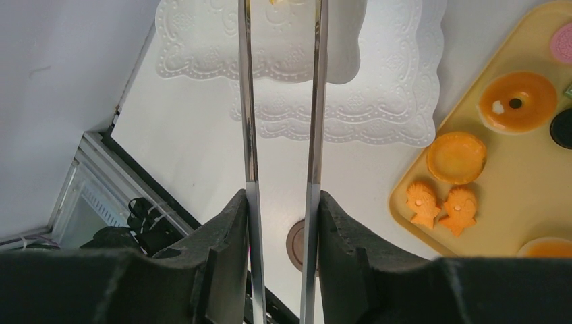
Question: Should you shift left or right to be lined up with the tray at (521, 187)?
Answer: right

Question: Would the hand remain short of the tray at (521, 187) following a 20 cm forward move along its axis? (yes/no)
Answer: no

